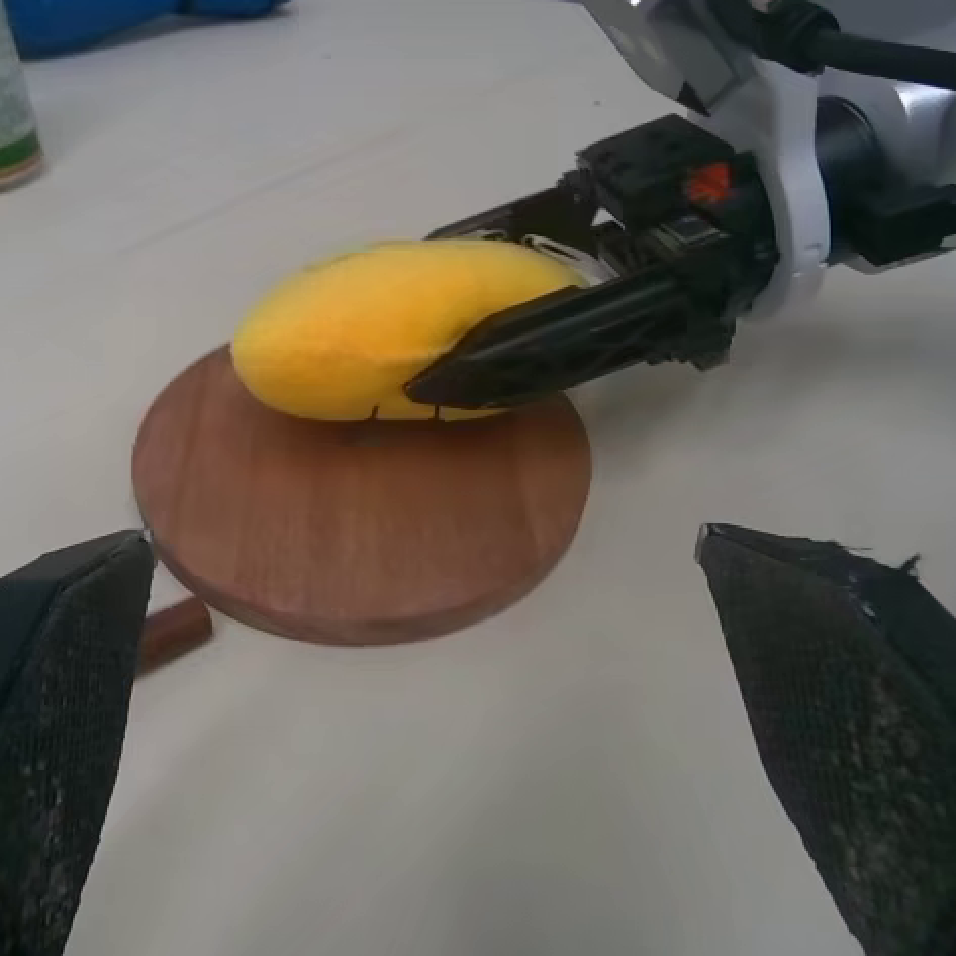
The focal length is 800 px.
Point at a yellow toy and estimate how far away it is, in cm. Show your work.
Location: (330, 348)
Edges: (408, 243), (408, 419)
Size in the image = 419 - 243 = 176 px
Real size ≈ 4.8 cm
Distance from the camera = focal length × real size / size in the image = 800 × 4.8 / 176 = 21.8 cm
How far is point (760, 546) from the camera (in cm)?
9.0
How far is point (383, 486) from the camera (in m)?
0.227
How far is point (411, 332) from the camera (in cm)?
20.9
